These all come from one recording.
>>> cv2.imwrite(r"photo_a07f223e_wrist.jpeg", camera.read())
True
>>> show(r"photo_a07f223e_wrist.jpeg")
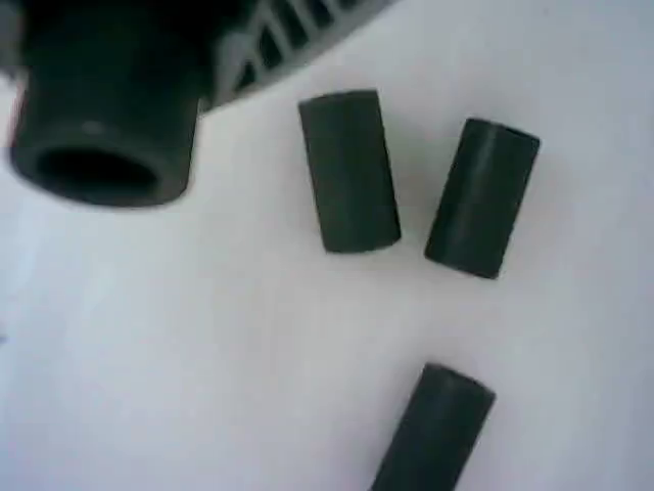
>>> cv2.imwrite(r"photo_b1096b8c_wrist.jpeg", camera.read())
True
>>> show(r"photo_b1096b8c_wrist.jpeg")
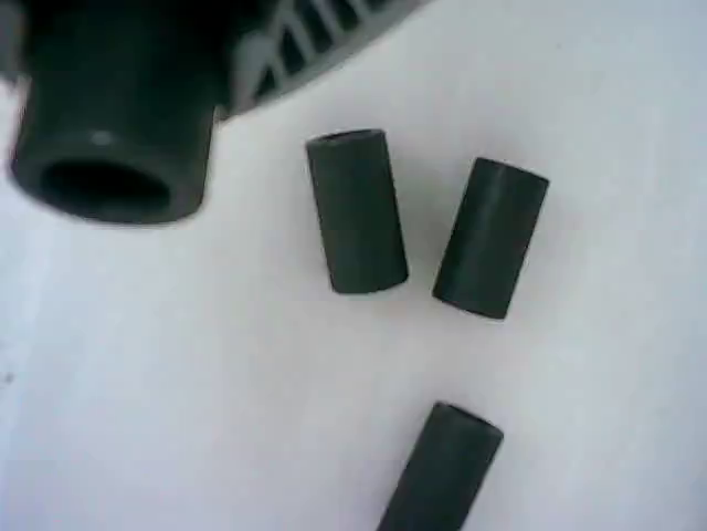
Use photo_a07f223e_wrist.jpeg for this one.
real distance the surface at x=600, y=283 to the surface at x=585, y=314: 1.7 cm.
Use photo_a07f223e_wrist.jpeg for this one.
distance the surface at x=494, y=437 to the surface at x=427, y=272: 8.3 cm.
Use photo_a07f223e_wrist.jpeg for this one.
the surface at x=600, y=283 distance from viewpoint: 22.5 cm.
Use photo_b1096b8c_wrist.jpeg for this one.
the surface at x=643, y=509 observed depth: 22.6 cm.
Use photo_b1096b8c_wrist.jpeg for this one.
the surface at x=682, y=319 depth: 24.1 cm.
